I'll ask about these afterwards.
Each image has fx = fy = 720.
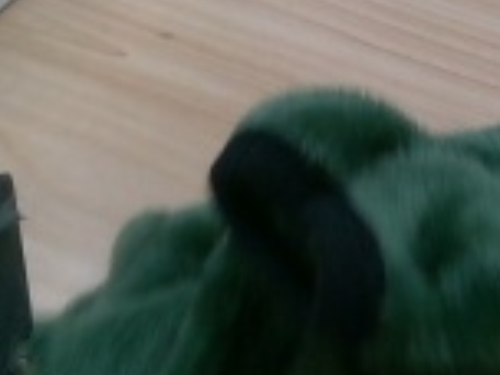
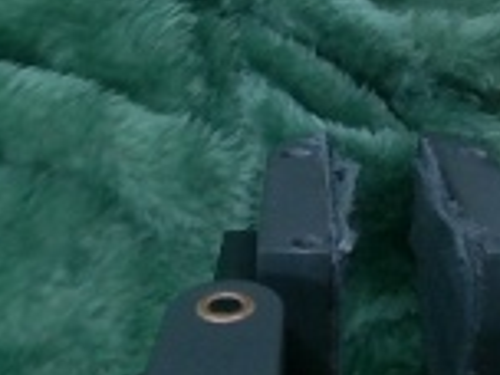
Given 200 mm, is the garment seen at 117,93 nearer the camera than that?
yes

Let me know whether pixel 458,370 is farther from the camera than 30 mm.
yes

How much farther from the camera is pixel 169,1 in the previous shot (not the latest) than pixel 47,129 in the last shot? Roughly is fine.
239 mm

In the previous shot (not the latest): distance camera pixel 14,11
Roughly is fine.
347 mm

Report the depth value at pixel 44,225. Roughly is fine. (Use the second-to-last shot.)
272 mm

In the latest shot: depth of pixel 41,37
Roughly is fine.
111 mm

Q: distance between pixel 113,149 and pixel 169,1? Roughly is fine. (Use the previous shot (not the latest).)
91 mm

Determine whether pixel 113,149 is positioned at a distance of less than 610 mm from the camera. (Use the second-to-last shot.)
yes

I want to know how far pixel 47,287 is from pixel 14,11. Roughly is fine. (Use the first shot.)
155 mm

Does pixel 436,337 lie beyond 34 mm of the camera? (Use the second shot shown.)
yes

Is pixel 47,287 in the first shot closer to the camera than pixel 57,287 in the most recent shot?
no

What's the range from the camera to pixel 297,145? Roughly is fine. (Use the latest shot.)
97 mm

